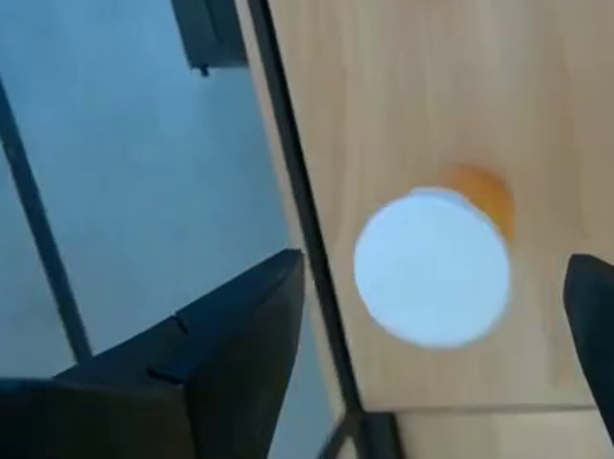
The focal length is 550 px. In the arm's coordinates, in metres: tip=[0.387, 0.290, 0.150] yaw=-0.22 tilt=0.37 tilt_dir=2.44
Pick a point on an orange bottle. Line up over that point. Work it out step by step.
Orange bottle: pixel (437, 262)
Going straight down, the gripper lands at: (474, 229)
Error right in the image ≈ -0.010 m
Error up in the image ≈ -0.009 m
Image right, in the arm's axes = (cos(yaw), sin(yaw)) = (cos(-0.22), sin(-0.22)) = (0.976, -0.218)
Image up, in the arm's axes = (-sin(yaw), cos(yaw)) = (0.218, 0.976)
Move = error right * image right + error up * image up = -0.010 * (0.976, -0.218) + (-0.009) * (0.218, 0.976) = (-0.012, -0.007) m
Goal = tip + move = (0.387, 0.290) + (-0.012, -0.007) = (0.375, 0.283) m
Length of the move = sqrt((-0.012)^2 + (-0.007)^2) = 0.014 m
Lined up before the move (within 0.02 m)? 0.014 < 0.02, so yes
